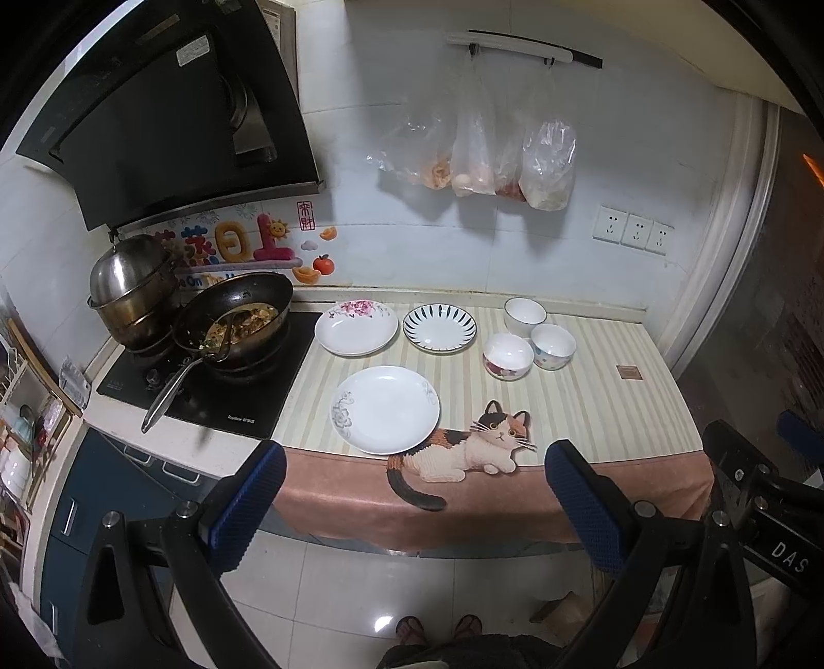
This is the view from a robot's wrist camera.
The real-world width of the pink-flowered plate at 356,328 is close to 224 mm.
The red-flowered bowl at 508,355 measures 118 mm across.
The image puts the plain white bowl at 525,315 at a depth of 820 mm.
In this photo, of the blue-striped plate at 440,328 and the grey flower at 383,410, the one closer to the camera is the grey flower.
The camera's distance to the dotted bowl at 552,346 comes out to 735 mm.
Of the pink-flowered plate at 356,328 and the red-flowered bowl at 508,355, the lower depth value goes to the red-flowered bowl.
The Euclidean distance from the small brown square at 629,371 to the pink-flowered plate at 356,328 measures 767 mm.
